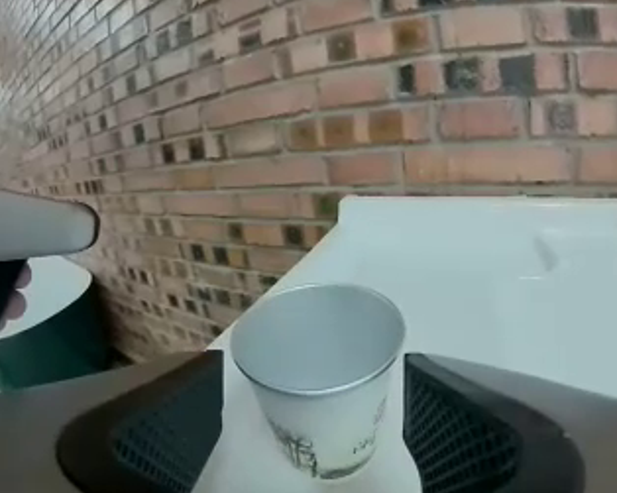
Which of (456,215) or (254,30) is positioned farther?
(254,30)

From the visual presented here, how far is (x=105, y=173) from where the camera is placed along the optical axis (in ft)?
2.516

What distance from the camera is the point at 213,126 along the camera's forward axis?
0.528 m

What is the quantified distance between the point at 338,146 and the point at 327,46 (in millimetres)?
155

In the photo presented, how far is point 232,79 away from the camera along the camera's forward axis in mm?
469

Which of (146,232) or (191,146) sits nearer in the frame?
(191,146)

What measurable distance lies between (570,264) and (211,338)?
0.827 meters

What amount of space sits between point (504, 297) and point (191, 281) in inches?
27.57

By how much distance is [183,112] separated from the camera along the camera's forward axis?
54.8cm

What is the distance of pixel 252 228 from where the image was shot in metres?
0.585

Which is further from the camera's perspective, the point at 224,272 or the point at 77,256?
the point at 77,256

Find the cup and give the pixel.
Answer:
(317, 374)

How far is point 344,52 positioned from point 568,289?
414 millimetres

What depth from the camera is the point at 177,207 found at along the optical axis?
66.3 centimetres

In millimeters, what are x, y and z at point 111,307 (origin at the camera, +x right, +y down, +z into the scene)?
(-818, 270, 1104)

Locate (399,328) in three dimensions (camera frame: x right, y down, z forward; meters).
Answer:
(0.039, 0.036, 0.124)

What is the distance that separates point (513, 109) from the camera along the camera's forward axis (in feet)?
1.029

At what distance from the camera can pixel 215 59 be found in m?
0.468
